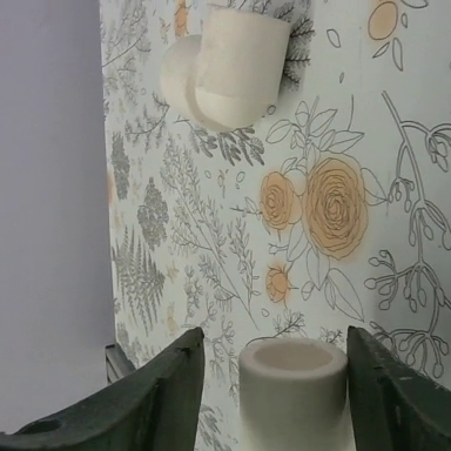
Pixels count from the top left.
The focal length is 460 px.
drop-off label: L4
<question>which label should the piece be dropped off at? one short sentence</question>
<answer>it should be dropped off at L4.</answer>
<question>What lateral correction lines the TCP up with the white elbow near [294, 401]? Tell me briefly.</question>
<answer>0.6 centimetres to the right.</answer>
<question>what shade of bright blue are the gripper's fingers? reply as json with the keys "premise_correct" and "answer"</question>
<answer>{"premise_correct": false, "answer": "the fingers aren't blue, they're black"}</answer>
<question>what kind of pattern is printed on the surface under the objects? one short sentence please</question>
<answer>it has line-drawn flowers, leaves and branches, with some of the blooms tinted orange.</answer>
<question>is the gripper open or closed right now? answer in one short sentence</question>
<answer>it's partly open, with its fingers on either side of a pale round piece.</answer>
